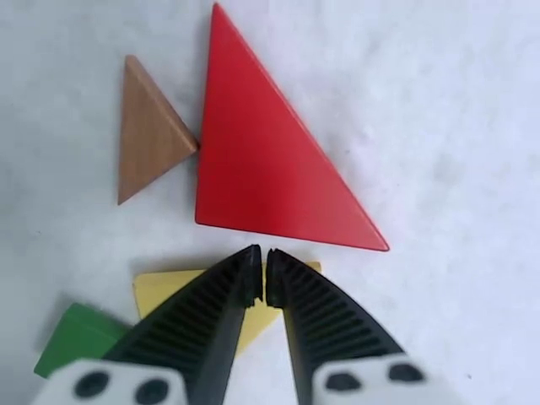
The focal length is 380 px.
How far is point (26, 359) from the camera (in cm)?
15.7
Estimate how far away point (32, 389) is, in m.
0.162
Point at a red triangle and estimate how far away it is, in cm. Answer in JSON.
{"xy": [262, 169], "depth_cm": 11.9}
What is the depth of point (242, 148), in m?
0.117
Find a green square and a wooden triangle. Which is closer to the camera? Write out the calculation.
Green square: at (72, 338), depth ~ 14.0 cm
Wooden triangle: at (148, 136), depth ~ 11.6 cm
Compare the depths: 11.6 < 14.0
Closer to the camera: wooden triangle
